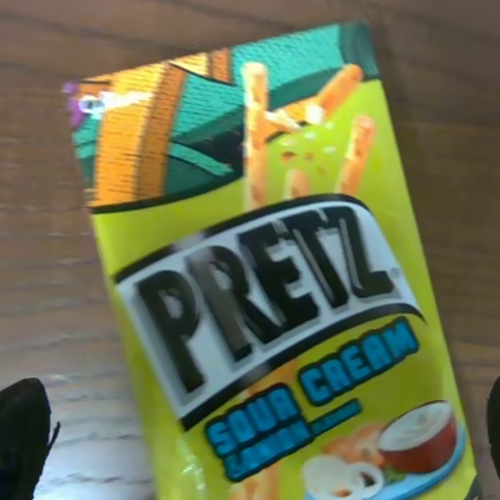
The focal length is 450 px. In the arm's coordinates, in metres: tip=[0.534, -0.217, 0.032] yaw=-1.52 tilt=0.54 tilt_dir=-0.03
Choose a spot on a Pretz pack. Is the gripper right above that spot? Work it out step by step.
Pretz pack: pixel (265, 278)
Spot straight below the gripper: (258, 406)
Gap right in the image ≈ 0.000 m
Gap up in the image ≈ 0.029 m
Image right, in the arm's axes = (cos(yaw), sin(yaw)) = (cos(-1.52), sin(-1.52)) = (0.051, -0.999)
Image up, in the arm's axes = (-sin(yaw), cos(yaw)) = (0.999, 0.051)
Move = gap right × image right + gap up × image up = 0.000 × (0.051, -0.999) + 0.029 × (0.999, 0.051) = (0.029, 0.001) m
Goal = tip + move = (0.534, -0.217) + (0.029, 0.001) = (0.563, -0.216) m
Distance to move = √(0.029² + 0.001²) = 0.029 m
Lined up (within 0.02 m)? 0.029 ≥ 0.02, so no
